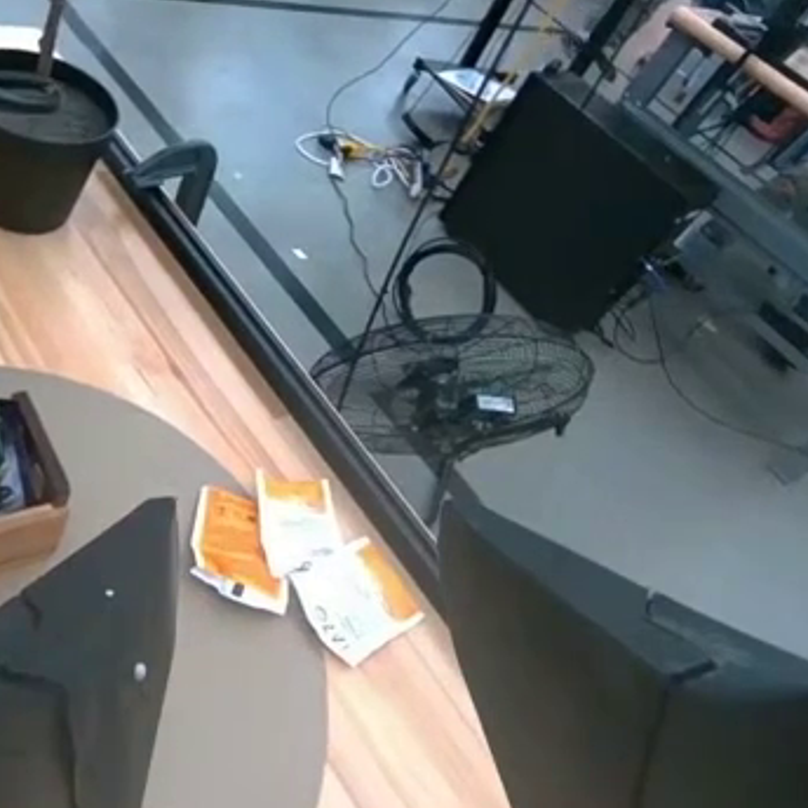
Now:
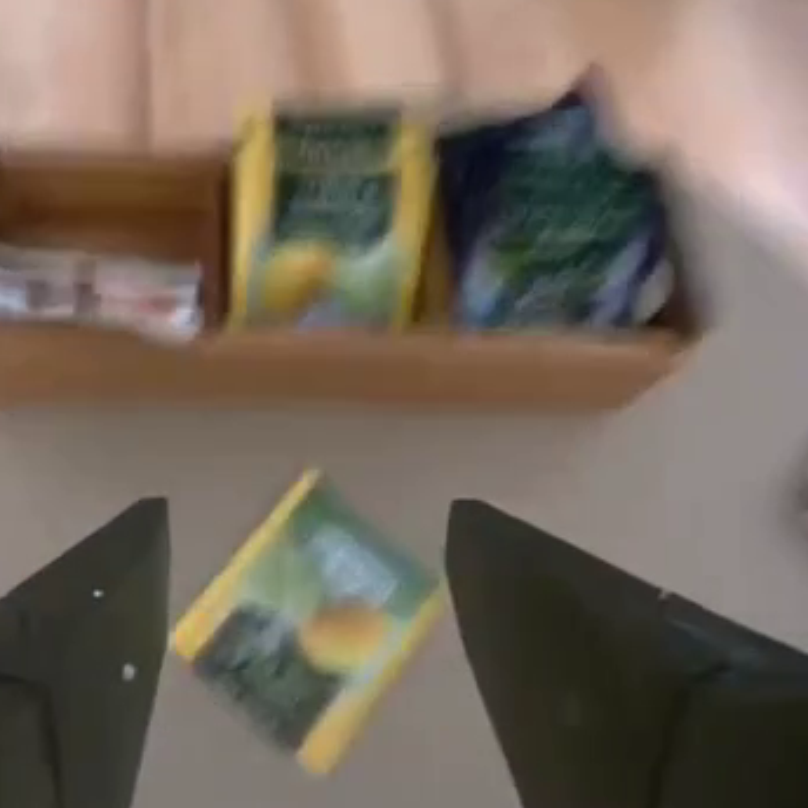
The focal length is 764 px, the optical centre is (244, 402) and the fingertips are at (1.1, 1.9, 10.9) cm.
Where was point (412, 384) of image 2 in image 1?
out of view
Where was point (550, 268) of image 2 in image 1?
out of view
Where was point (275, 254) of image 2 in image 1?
out of view
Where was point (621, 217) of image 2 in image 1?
[0, 430]
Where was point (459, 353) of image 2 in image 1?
out of view
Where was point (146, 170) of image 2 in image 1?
out of view
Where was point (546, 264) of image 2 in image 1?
out of view
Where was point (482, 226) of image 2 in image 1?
out of view
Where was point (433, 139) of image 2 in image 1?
out of view
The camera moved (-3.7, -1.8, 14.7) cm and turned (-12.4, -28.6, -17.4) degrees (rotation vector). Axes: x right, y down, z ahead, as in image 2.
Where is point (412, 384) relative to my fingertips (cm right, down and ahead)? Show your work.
In image 1: out of view, so can't triangulate
Depth ≈ 26.9 cm
Right of the camera = (x − centre x) × depth / focal length = (412 − 244) × 26.9 / 764 = 5.9 cm
Down from the camera = (y − centre y) × depth / focal length = (384 − 402) × 26.9 / 764 = -0.6 cm
From the fingertips = (right, down, depth) − fingertips = (5.9, -0.6, 26.9) − (1.1, 1.9, 10.9) = (4.8, -2.5, 16.0) cm
Would the fingertips close on that exact spot? no
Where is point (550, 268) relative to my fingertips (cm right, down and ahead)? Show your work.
In image 1: out of view, so can't triangulate
Depth ≈ 25.4 cm
Right of the camera = (x − centre x) × depth / focal length = (550 − 244) × 25.4 / 764 = 10.2 cm
Down from the camera = (y − centre y) × depth / focal length = (268 − 402) × 25.4 / 764 = -4.5 cm
From the fingertips = (right, down, depth) − fingertips = (10.2, -4.5, 25.4) − (1.1, 1.9, 10.9) = (9.1, -6.4, 14.5) cm
Would the fingertips close on that exact spot? no
